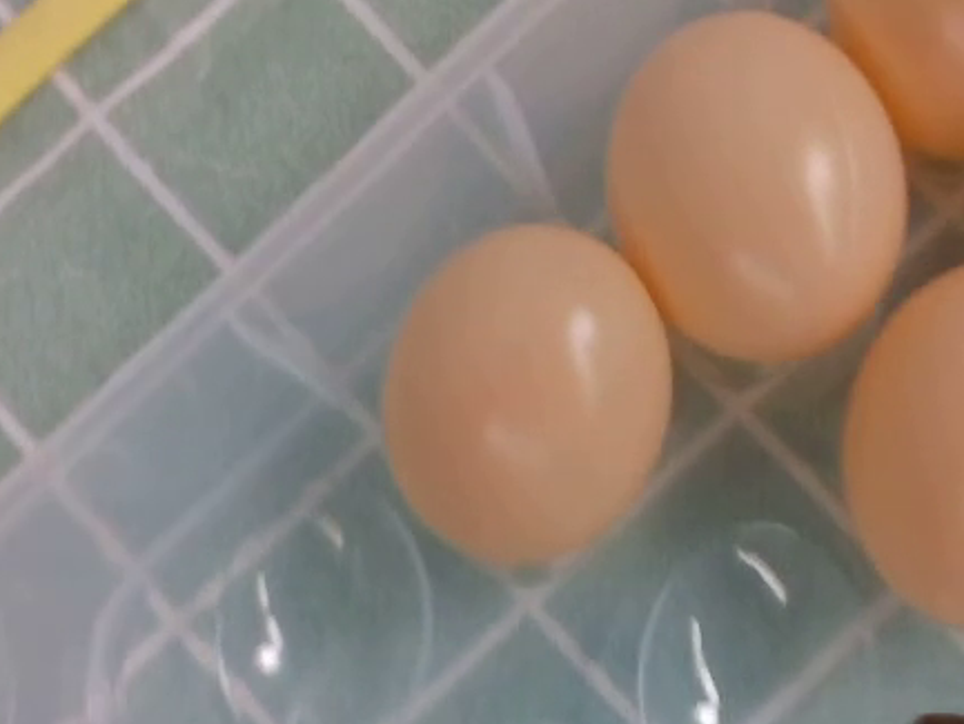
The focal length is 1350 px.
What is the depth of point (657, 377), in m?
0.19
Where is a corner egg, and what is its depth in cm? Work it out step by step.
Position in the image: (528, 395)
Edges: (455, 542), (604, 244)
Size in pixels = sqrt((604 - 455)**2 + (542 - 244)**2) = 333 px
Physical size ~ 4.7 cm
Depth = focal length * physical size / size in pixels = 1350 * 4.7 / 333 = 19.1 cm
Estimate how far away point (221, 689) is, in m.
0.24
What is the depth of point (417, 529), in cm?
23.2
